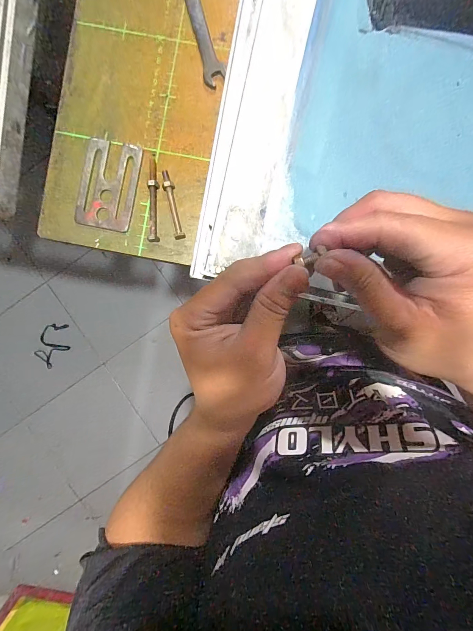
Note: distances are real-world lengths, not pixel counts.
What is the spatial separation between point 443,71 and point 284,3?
132 millimetres

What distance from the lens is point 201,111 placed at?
11.13 inches

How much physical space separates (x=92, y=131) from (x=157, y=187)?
8.1 centimetres

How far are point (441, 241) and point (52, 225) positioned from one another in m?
0.310

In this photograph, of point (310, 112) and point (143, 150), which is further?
point (143, 150)

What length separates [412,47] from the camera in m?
0.233

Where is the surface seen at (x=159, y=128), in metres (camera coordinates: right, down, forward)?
(-0.072, -0.175, 0.282)

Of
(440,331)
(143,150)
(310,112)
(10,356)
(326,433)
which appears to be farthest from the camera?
(10,356)

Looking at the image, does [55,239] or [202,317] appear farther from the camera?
[55,239]

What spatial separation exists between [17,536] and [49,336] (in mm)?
996

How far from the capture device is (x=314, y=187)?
24.6 centimetres

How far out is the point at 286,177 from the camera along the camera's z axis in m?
0.246

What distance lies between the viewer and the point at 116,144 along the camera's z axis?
281mm

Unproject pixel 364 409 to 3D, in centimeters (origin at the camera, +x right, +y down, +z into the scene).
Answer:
(9.4, 6.9, 22.1)

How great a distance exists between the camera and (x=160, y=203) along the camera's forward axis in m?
0.282

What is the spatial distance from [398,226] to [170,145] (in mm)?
236

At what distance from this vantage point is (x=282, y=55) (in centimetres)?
21.2

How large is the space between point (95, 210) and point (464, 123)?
1.042 feet

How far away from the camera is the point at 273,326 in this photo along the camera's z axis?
0.154 metres

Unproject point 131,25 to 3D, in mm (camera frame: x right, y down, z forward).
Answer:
(-97, -268, 279)

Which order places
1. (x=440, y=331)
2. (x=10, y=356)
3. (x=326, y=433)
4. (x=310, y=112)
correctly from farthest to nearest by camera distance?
(x=10, y=356) > (x=310, y=112) > (x=326, y=433) > (x=440, y=331)

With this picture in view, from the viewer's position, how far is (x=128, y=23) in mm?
279

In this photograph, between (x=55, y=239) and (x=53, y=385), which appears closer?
(x=55, y=239)
